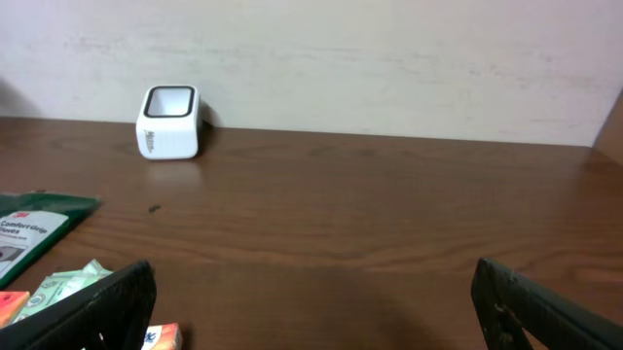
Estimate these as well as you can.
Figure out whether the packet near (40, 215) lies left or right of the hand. left
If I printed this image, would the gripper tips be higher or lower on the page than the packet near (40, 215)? lower
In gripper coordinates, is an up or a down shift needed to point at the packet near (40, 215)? down
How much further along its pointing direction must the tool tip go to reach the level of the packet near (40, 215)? 223 millimetres
